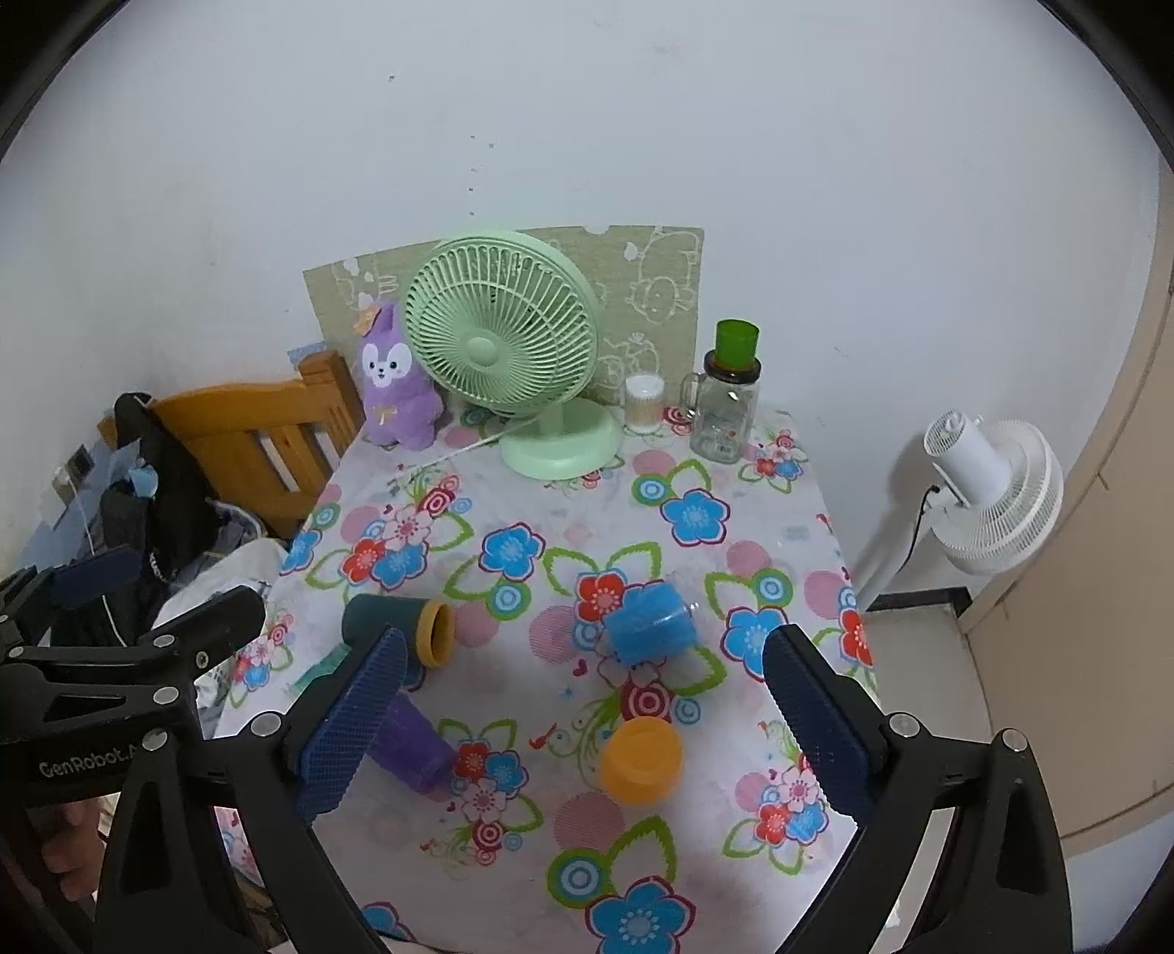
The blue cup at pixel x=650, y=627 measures 7 cm across.
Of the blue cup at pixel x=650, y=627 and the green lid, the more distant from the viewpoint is the green lid.
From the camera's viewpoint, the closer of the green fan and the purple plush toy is the green fan.
